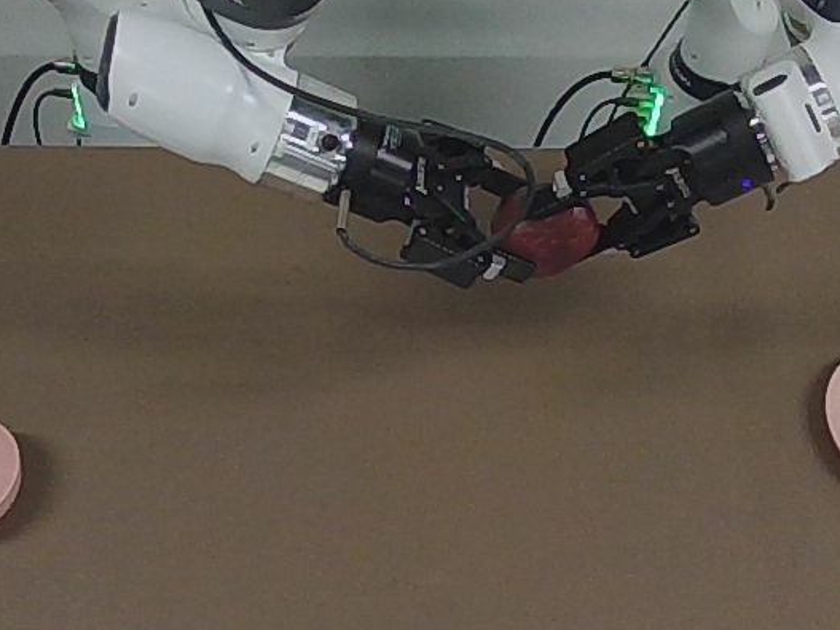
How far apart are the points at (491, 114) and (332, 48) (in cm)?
36.3
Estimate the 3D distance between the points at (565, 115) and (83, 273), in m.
0.733
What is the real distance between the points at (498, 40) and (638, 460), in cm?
115.3
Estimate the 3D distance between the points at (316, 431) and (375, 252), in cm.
24.7
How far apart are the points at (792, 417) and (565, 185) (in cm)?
44.5
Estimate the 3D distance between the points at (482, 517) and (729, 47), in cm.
70.3
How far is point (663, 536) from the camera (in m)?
0.933
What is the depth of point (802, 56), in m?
0.672
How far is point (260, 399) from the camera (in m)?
1.017
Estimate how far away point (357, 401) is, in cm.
102.0
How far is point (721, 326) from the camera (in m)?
1.079
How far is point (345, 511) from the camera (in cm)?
94.5
